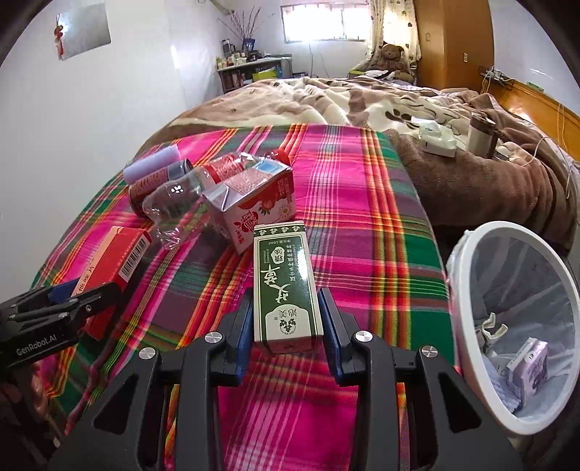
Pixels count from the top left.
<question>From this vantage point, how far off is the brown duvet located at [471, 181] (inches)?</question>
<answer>About 15 inches</answer>
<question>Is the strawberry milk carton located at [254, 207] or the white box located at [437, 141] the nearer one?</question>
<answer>The strawberry milk carton</answer>
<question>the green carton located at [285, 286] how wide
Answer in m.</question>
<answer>About 0.03 metres</answer>
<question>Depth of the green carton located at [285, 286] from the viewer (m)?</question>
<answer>About 0.10 metres</answer>
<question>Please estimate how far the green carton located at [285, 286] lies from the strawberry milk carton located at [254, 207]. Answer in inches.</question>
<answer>About 3 inches</answer>
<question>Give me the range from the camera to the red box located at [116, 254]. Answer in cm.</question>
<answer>About 16 centimetres</answer>
